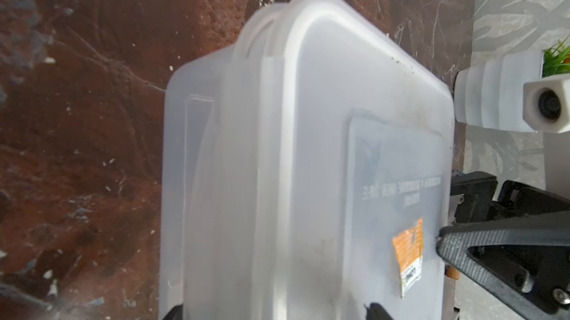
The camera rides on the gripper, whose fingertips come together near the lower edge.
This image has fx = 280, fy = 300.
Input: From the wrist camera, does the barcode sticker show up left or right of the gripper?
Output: Right.
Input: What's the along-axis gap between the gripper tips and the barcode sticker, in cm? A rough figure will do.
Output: 4 centimetres.
